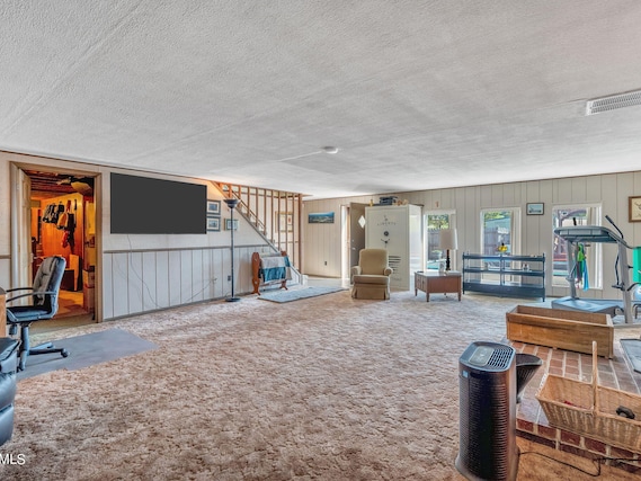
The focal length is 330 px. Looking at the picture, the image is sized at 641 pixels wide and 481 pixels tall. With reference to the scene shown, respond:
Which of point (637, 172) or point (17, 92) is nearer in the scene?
point (17, 92)

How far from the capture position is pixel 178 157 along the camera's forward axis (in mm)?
4485

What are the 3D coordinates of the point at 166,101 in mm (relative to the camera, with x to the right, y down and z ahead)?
(-1198, -1078, 2579)

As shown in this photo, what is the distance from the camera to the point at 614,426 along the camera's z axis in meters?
1.69

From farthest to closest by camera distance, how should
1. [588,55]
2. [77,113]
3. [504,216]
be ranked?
1. [504,216]
2. [77,113]
3. [588,55]

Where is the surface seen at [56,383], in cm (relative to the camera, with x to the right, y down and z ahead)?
(-225, 122, 285)

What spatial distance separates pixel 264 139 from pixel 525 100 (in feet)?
8.08

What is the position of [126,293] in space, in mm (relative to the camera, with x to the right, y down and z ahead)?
(-3012, 826, 5174)

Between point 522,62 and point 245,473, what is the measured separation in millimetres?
2791

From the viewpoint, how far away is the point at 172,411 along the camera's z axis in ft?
7.68

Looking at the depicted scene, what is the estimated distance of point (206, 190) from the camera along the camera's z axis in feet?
20.7

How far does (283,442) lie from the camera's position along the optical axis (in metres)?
1.97

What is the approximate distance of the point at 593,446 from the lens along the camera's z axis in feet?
5.79

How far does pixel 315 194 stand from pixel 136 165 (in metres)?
4.49

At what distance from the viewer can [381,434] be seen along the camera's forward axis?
2018 millimetres

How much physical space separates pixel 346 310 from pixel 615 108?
4.06m

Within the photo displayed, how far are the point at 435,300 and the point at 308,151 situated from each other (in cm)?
374

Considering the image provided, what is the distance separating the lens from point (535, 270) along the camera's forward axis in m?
6.31

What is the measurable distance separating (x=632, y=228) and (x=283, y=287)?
21.9 ft

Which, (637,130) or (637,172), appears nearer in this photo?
(637,130)

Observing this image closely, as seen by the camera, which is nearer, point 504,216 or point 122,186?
point 122,186

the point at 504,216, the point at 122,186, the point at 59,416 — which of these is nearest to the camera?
the point at 59,416

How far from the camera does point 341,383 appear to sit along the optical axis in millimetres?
2731
